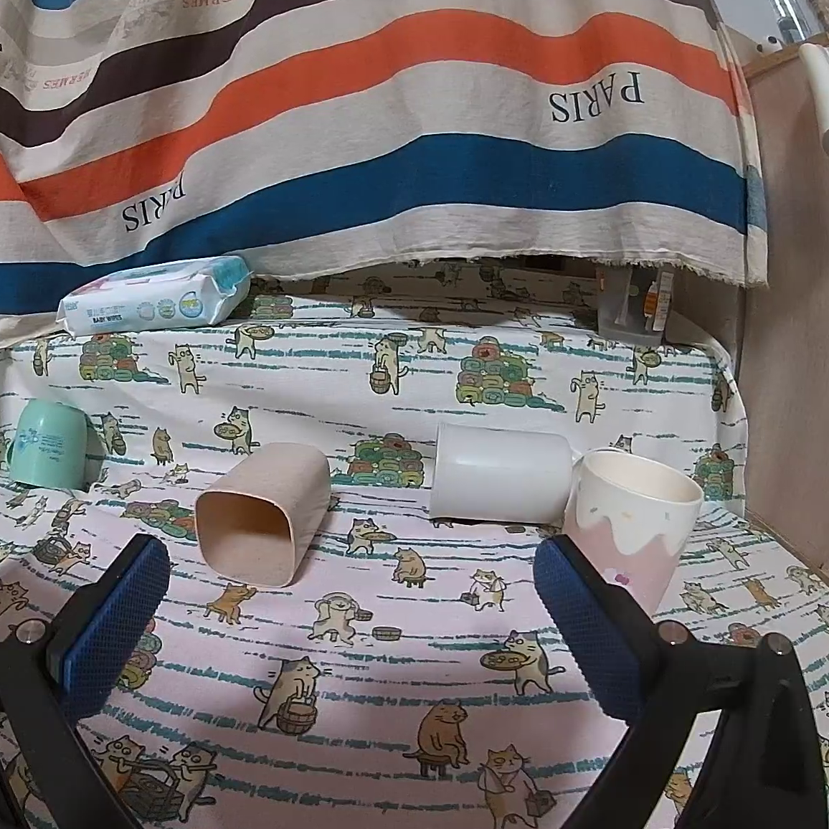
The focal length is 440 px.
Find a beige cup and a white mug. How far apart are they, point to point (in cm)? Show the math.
Beige cup: pixel (258, 520), depth: about 31.8 cm
White mug: pixel (493, 475), depth: about 31.4 cm
Offset across the image: about 17.9 cm
Depth offset = 31.8 - 31.4 = 0.4 cm
Straight-line distance = sqrt(offset across the image^2 + depth offset^2) = sqrt(17.9^2 + 0.4^2) = 17.9 cm
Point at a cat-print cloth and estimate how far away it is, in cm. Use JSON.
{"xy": [366, 708], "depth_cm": 17.4}
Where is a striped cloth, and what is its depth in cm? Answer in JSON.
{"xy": [306, 102], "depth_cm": 35.7}
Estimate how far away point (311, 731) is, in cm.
16.0
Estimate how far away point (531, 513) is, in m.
0.32
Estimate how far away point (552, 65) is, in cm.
30.3
